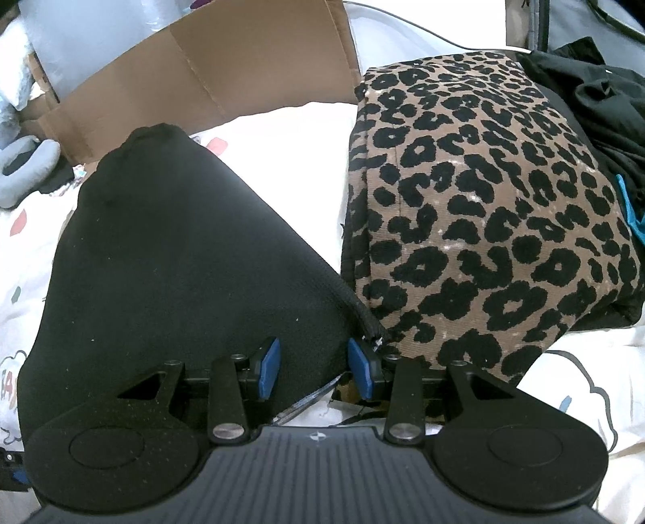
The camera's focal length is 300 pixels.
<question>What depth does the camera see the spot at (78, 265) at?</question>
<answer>Approx. 10.9 in.</answer>
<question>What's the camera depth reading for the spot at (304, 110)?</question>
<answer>Approx. 13.8 in.</answer>
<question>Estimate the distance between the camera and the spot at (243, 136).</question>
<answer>Approx. 14.4 in.</answer>
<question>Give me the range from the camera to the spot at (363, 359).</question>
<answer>Approx. 4.1 in.</answer>
